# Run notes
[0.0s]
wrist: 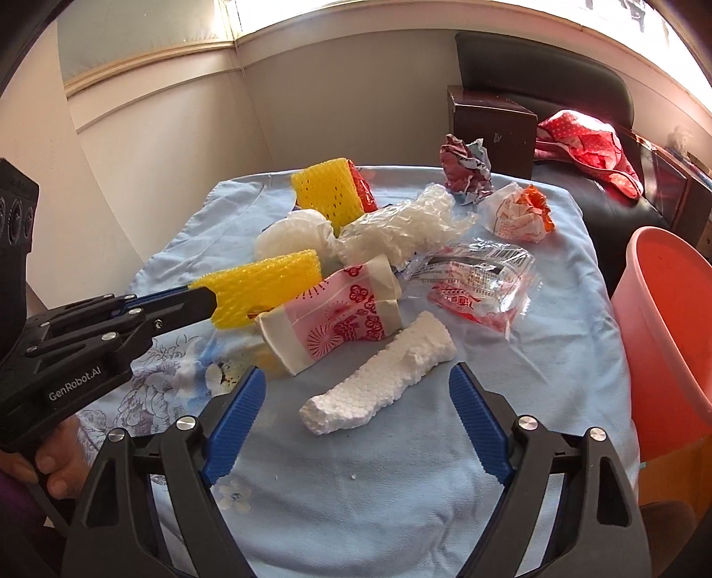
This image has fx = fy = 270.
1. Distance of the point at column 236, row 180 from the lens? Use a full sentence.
From where the picture was taken, the point at column 236, row 180 is about 15.7 inches away.
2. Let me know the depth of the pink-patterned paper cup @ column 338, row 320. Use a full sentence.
The picture puts the pink-patterned paper cup @ column 338, row 320 at a depth of 6.4 inches.
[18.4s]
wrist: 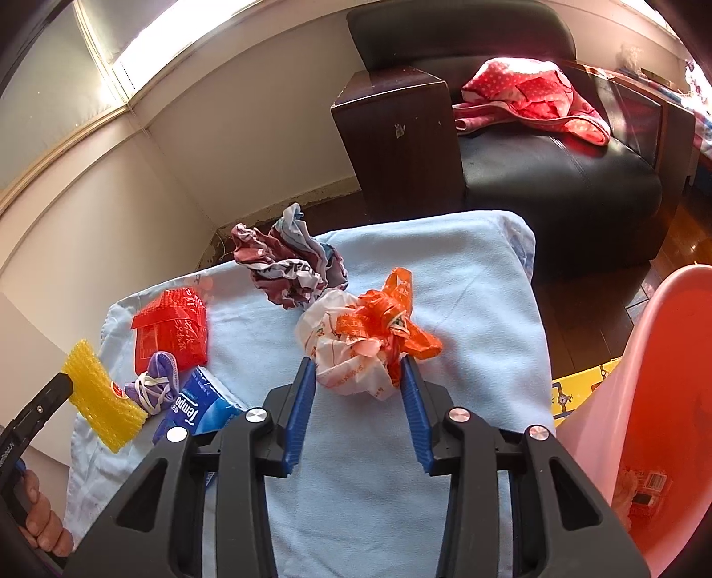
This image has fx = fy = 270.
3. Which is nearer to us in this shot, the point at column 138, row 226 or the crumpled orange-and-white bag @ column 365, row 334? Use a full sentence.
Weighing the point at column 138, row 226 against the crumpled orange-and-white bag @ column 365, row 334 for camera distance, the nearer is the crumpled orange-and-white bag @ column 365, row 334.
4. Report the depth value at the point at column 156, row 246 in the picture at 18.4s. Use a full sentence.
Measured from the camera, the point at column 156, row 246 in the picture at 18.4s is 37.0 inches away.
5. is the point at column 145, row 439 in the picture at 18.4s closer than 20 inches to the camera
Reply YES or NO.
YES
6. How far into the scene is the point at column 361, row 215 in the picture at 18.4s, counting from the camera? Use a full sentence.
The camera is separated from the point at column 361, row 215 in the picture at 18.4s by 42.5 inches.
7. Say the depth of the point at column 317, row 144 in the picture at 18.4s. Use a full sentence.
The depth at the point at column 317, row 144 in the picture at 18.4s is 40.8 inches.
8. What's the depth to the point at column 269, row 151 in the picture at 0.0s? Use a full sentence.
Looking through the camera, the point at column 269, row 151 in the picture at 0.0s is about 51.3 inches away.
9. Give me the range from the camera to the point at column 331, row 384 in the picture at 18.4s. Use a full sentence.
The depth at the point at column 331, row 384 in the picture at 18.4s is 4.6 inches.
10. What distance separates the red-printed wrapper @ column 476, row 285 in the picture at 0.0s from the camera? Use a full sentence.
Along the camera's viewing axis, the red-printed wrapper @ column 476, row 285 in the picture at 0.0s is 6.0 inches out.
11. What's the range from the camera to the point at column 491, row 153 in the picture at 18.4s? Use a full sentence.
Along the camera's viewing axis, the point at column 491, row 153 in the picture at 18.4s is 18.0 inches out.
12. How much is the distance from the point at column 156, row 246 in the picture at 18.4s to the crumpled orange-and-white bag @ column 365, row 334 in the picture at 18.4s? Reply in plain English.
Straight-line distance, the point at column 156, row 246 in the picture at 18.4s to the crumpled orange-and-white bag @ column 365, row 334 in the picture at 18.4s: 47.8 inches.
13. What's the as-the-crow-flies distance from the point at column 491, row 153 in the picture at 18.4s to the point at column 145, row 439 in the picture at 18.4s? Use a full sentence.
The point at column 491, row 153 in the picture at 18.4s and the point at column 145, row 439 in the picture at 18.4s are 27.1 inches apart.
